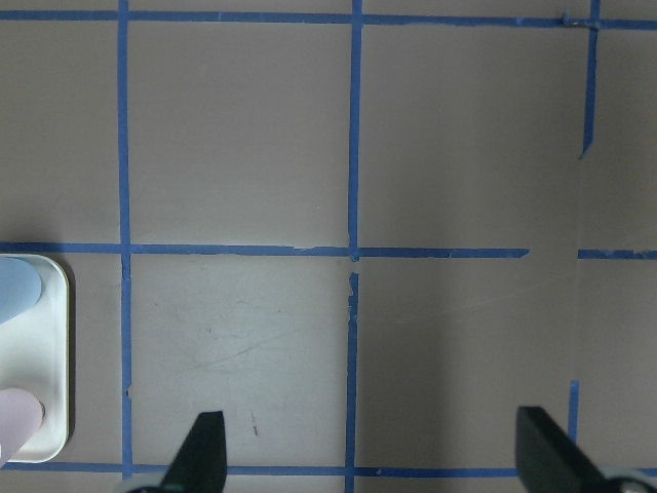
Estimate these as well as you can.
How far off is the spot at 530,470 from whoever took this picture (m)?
About 0.135 metres from the camera.
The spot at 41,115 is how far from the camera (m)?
It's about 0.491 metres away.
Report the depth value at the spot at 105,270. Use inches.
That's 19.8 inches.
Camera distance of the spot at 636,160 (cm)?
49.9 centimetres, roughly.
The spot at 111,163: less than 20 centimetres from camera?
No
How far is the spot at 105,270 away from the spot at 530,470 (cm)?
Looks like 47.2 centimetres.
